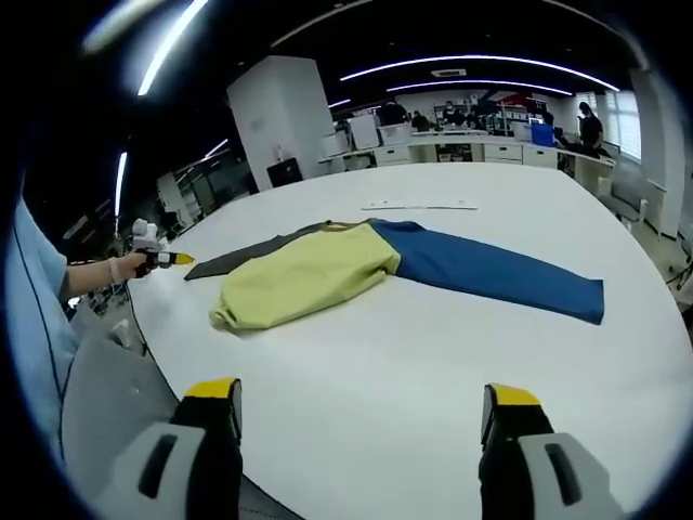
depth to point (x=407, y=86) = 4.1 meters
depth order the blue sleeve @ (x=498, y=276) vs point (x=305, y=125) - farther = point (x=305, y=125)
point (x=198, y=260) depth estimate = 0.7 meters
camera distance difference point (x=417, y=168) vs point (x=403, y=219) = 0.4 meters
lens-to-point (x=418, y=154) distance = 2.3 meters
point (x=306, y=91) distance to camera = 2.4 meters
